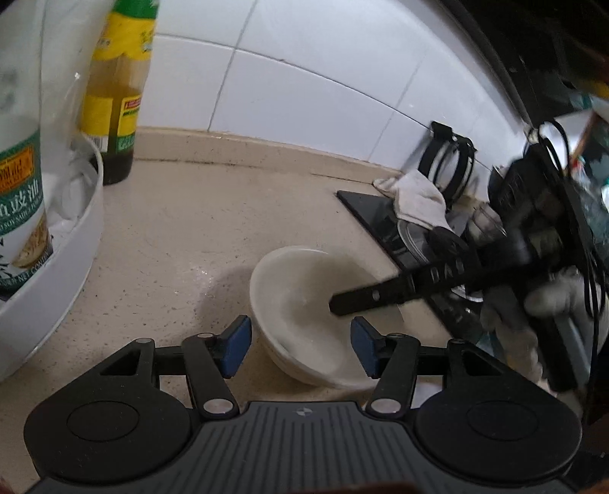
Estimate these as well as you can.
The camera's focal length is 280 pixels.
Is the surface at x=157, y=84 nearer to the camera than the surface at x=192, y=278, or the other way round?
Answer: the surface at x=192, y=278
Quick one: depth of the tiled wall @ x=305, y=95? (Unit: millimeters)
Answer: 383 mm
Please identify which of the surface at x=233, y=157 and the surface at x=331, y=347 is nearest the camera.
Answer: the surface at x=331, y=347
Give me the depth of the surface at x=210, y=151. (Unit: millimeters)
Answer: 366 mm
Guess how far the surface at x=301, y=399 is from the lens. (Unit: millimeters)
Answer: 185 mm
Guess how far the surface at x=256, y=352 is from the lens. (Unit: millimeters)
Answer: 200 mm
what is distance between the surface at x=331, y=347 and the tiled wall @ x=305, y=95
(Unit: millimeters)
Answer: 359 mm
